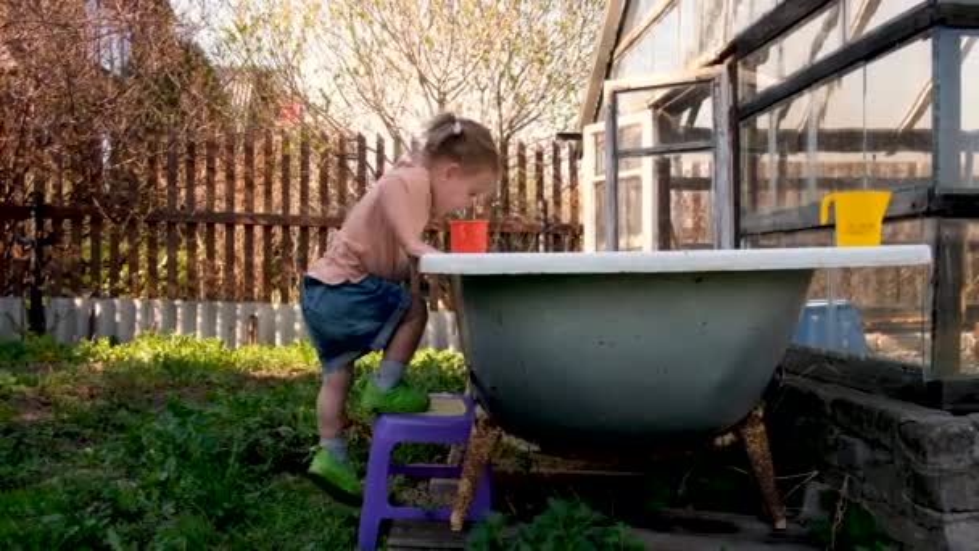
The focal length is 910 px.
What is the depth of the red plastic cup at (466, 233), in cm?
244.9
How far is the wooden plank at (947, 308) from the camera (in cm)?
214.3
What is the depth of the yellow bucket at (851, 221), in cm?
181.1
